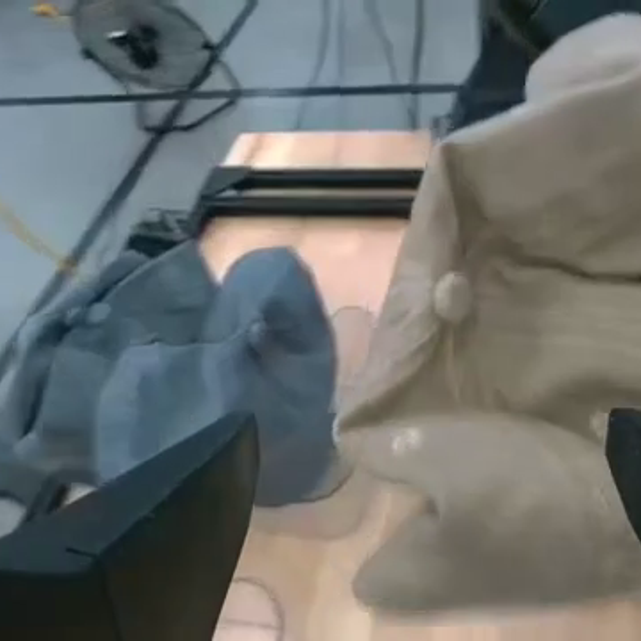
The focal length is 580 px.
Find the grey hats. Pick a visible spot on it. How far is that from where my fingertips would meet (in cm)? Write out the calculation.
Where the fingertips would meet: at (426, 427), depth ≈ 11.0 cm
Grey hats: at (184, 364), depth ≈ 37.6 cm
Ahead = object depth - fingertip depth = 37.6 - 11.0 = 26.6 cm
Right of the fingertips ≈ -13.3 cm
Down from the fingertips ≈ 0.5 cm
Straight-line distance = √(ahead² + right² + down²) = √(26.6² + (-13.3)² + 0.5²) = 29.7 cm
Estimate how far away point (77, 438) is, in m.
0.359
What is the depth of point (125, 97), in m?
2.849
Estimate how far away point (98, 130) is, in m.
2.695
